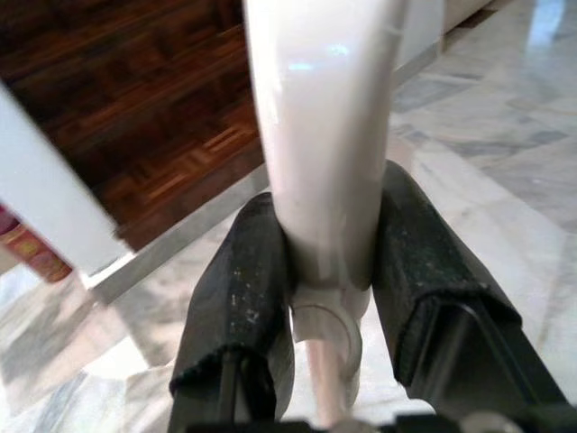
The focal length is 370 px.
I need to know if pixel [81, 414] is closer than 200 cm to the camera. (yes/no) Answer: Yes
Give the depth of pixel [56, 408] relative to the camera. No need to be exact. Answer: About 86 cm
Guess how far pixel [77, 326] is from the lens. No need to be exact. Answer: About 101 cm
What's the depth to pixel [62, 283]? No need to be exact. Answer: About 114 cm
